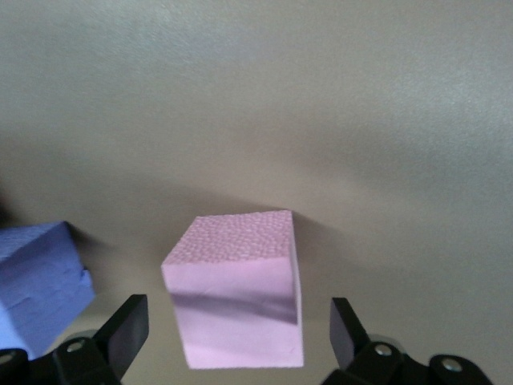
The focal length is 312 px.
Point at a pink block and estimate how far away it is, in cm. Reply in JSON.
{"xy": [236, 290], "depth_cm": 14.2}
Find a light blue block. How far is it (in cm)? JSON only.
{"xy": [40, 281], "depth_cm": 18.6}
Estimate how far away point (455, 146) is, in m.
0.17
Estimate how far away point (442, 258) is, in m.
0.19
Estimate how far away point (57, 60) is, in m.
0.17
